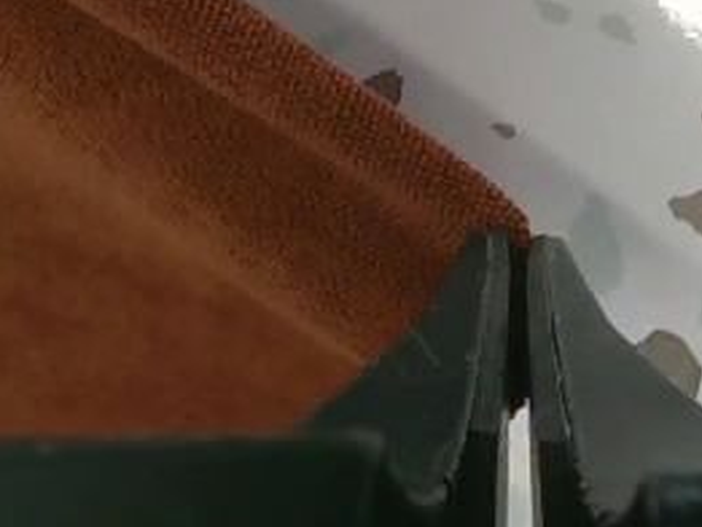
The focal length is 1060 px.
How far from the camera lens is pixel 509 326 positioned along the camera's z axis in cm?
11.6

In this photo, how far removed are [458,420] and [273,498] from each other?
5.2 cm

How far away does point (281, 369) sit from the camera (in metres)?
0.238

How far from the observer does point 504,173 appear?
0.231 meters

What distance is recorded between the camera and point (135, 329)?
24.6 cm

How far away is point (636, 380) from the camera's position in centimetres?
9.1

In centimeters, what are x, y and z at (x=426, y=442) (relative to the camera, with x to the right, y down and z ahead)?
(0.6, 1.3, 8.0)

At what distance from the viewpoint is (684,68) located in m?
0.216

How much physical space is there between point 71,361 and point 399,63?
3.91 inches

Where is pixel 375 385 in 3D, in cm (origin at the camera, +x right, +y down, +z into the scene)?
(0.2, 1.0, 9.4)

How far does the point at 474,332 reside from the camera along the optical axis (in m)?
0.105

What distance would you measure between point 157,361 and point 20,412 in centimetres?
3.6

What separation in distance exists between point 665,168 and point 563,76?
0.030 meters

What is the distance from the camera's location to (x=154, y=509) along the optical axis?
0.114ft

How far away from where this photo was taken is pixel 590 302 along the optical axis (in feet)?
0.374

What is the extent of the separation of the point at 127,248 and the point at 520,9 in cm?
9.8

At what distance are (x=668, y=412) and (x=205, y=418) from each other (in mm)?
176

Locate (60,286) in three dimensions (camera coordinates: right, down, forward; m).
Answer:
(-0.062, 0.004, 0.247)
